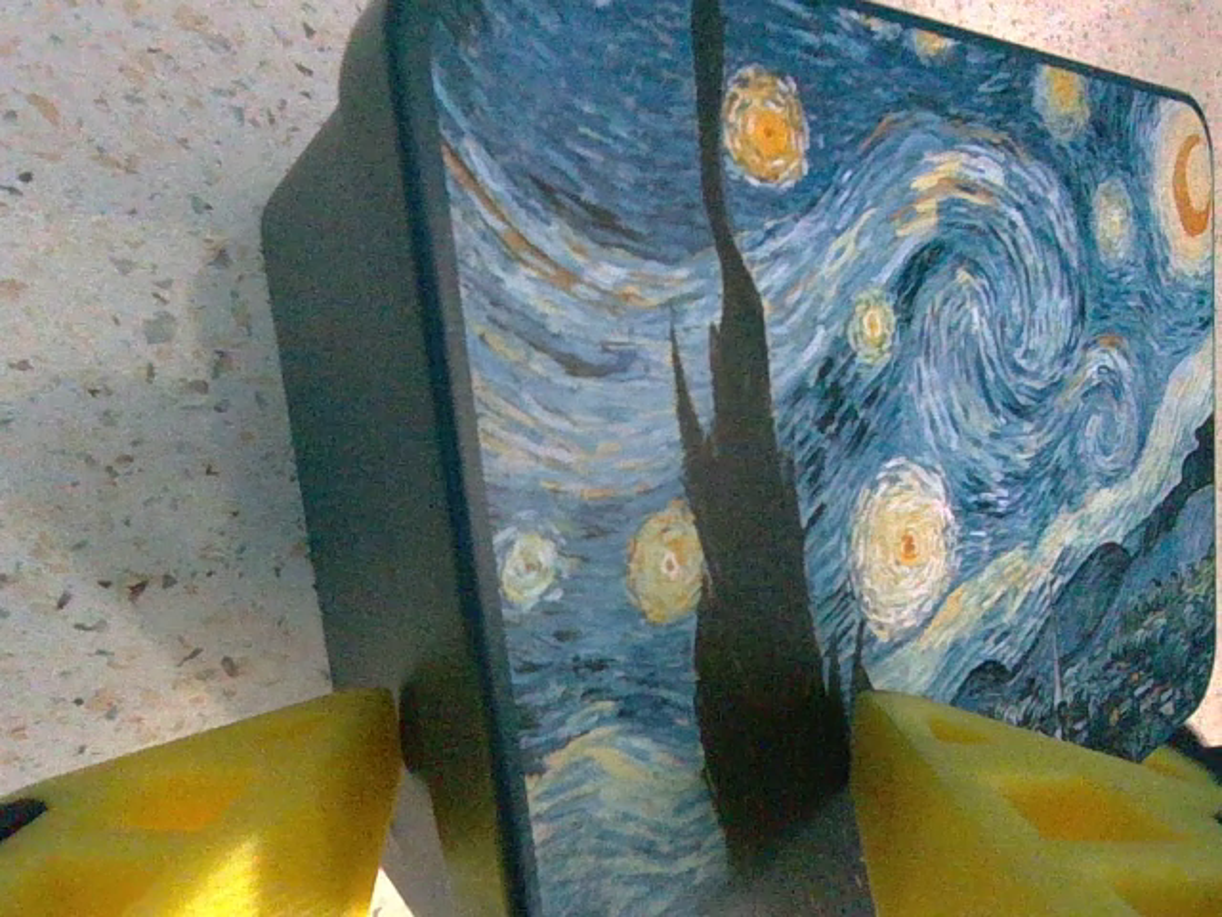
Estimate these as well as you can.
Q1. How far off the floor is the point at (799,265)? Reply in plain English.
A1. It's 3.0 inches up.

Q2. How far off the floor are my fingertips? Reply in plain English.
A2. I'd estimate 2.2 inches.

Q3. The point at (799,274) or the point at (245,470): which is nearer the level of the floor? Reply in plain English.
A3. It's the point at (245,470).

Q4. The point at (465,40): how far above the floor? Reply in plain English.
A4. Its height is 2.9 inches.

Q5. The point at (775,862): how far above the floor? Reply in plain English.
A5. It's 2.9 inches up.

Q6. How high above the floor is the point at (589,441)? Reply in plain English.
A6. Its height is 2.9 inches.

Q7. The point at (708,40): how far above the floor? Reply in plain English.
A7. Its height is 3.0 inches.

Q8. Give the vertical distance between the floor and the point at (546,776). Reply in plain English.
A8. Its height is 2.8 inches.

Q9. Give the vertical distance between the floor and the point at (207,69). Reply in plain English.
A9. Its height is 0.0 inches.

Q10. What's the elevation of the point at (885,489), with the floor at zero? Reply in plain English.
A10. Its height is 2.9 inches.

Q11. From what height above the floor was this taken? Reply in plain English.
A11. It's 5.2 inches up.

